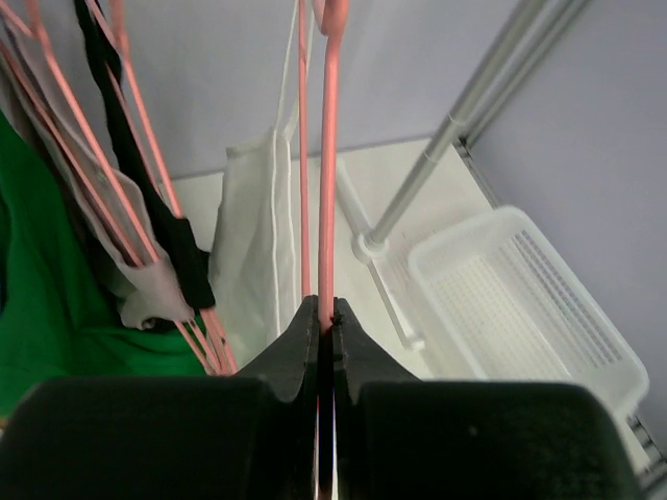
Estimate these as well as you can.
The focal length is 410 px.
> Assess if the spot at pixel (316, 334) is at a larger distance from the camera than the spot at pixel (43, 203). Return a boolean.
false
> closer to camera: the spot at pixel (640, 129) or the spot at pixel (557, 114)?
the spot at pixel (640, 129)
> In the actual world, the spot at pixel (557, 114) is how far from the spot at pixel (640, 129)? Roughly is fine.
around 6 in
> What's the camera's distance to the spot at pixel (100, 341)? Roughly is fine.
around 18 in
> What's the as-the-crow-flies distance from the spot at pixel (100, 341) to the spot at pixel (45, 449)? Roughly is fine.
around 19 in
